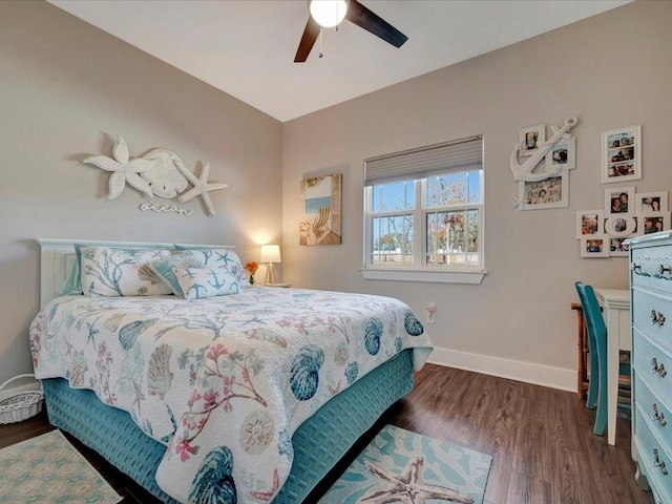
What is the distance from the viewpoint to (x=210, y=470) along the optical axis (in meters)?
0.89

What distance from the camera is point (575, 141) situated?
2305 millimetres

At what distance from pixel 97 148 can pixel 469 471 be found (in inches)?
128

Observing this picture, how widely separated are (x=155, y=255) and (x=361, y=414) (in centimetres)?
192

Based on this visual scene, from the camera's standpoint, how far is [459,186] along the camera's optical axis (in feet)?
9.46

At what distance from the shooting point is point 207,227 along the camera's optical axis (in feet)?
10.5

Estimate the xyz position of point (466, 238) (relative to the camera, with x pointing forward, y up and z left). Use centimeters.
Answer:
(283, 12, -122)

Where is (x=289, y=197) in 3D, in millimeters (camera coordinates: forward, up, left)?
(4008, 712, 615)

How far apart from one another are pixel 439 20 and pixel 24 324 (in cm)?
367

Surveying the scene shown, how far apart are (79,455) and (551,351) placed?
3.10 m

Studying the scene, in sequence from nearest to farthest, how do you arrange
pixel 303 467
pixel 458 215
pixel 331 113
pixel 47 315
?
pixel 303 467, pixel 47 315, pixel 458 215, pixel 331 113

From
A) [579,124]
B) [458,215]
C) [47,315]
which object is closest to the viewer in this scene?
[47,315]

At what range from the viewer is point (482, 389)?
7.61ft

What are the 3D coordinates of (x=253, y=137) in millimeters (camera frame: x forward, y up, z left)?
(3695, 1396, 1001)

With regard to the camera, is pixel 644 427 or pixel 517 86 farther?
pixel 517 86

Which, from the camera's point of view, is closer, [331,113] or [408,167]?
[408,167]

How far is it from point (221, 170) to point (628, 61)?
11.7 ft

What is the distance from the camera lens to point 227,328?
1.23 metres

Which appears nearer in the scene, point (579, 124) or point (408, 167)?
point (579, 124)

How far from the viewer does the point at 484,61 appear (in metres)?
2.69

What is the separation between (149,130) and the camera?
8.93ft

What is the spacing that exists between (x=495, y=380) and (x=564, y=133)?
2.01m

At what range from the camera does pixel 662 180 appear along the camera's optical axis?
203cm
